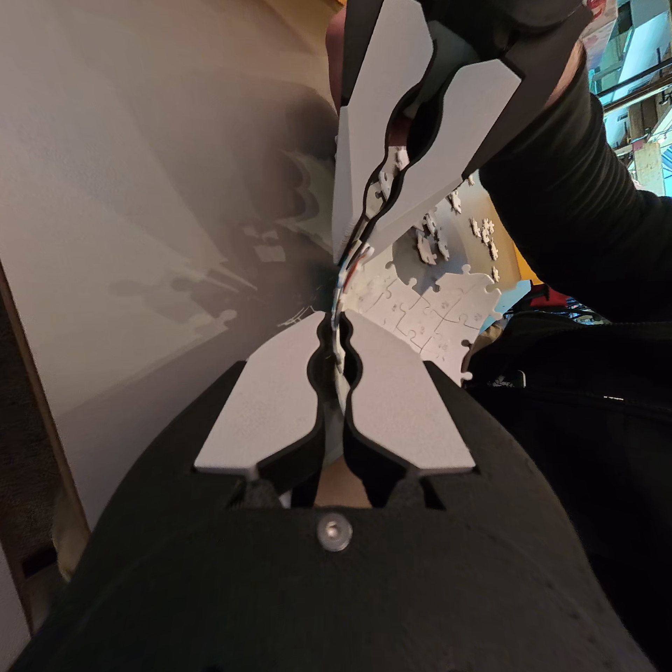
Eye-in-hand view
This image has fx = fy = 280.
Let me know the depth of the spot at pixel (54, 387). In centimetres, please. Looks like 8.0 centimetres.
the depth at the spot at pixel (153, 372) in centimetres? I'd say 9.8 centimetres.
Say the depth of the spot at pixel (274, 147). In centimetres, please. Its depth is about 15.3 centimetres.
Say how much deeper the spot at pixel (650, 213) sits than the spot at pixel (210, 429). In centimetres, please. My estimate is 20.4 centimetres.
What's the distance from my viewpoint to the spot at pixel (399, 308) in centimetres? Looks like 18.5 centimetres.
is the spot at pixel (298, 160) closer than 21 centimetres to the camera Yes
